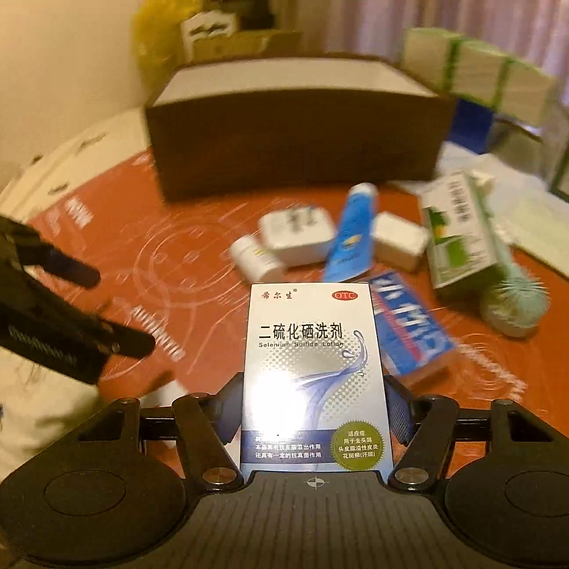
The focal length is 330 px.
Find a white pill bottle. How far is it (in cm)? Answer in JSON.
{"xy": [253, 263], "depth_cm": 24.5}
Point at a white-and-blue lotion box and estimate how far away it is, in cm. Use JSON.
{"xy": [314, 372], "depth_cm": 12.2}
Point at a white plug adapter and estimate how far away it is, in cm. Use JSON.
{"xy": [299, 234], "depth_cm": 26.4}
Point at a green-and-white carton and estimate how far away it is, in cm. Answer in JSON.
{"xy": [461, 237], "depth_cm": 24.3}
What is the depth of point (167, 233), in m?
0.297
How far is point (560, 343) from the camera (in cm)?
24.1
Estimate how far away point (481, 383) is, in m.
0.216
